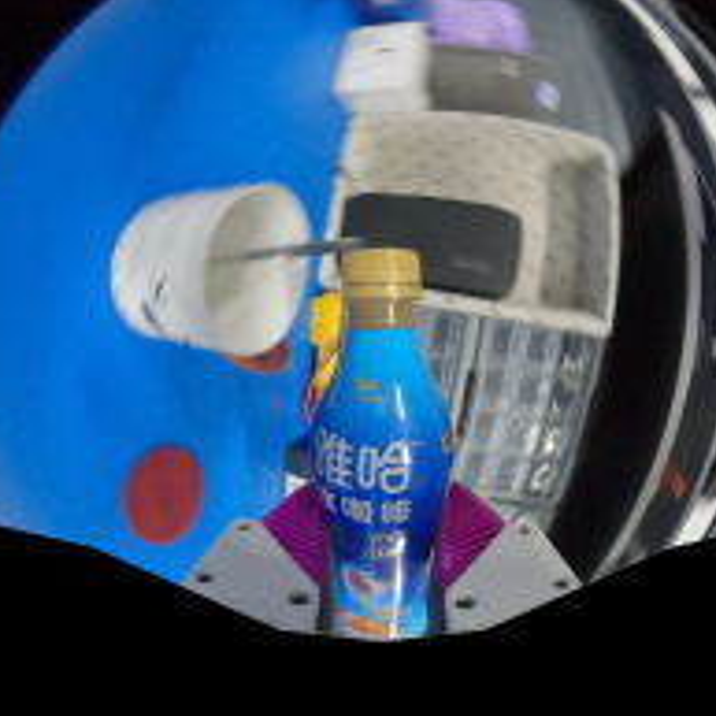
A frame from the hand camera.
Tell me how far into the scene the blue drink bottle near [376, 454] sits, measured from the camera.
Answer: 8.9cm
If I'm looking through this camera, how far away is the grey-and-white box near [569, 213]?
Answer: 33.8cm
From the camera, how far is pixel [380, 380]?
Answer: 9.2cm
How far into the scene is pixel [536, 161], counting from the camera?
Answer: 34.2cm
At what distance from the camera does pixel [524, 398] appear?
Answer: 41.2cm
